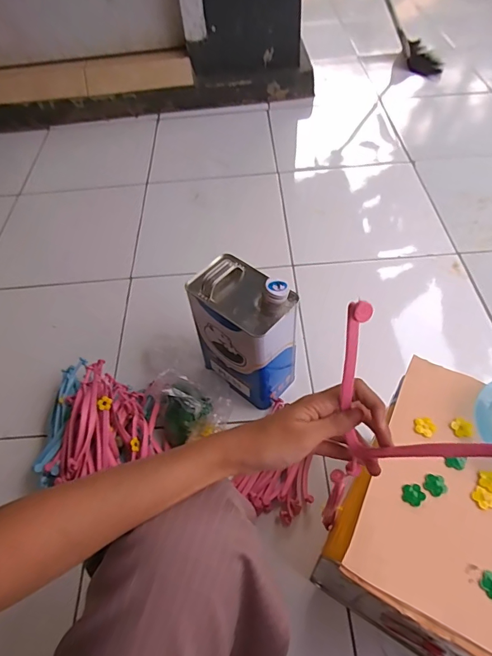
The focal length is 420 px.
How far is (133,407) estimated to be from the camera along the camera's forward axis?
74.2cm

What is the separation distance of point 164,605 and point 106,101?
60.17 inches

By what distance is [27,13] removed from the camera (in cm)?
125.3

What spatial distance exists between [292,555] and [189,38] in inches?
57.57

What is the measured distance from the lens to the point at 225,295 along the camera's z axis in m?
0.669

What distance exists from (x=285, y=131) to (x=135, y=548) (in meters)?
1.467

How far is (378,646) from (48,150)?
152.8 centimetres

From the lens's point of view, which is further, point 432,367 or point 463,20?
point 463,20

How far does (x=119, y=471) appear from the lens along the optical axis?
0.296 meters

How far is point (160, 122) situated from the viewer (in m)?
1.394

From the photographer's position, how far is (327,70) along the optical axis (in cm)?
157.2

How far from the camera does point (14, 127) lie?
4.641 ft

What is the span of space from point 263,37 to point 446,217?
0.836m

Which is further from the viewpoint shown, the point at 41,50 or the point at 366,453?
the point at 41,50

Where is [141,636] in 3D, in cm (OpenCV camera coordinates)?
(-7.1, 20.7, 28.0)

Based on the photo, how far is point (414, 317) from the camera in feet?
3.092

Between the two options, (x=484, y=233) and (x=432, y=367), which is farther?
(x=484, y=233)

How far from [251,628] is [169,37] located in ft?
5.252

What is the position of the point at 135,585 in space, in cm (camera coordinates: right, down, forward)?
(-7.6, 17.7, 28.6)

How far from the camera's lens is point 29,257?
45.94 inches

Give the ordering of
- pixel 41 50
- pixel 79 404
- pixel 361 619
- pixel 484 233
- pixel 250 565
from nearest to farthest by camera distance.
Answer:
pixel 250 565 < pixel 361 619 < pixel 79 404 < pixel 484 233 < pixel 41 50

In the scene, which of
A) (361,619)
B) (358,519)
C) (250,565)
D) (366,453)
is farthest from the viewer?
(361,619)

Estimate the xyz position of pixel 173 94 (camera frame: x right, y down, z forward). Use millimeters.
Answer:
(-246, -795, 1412)
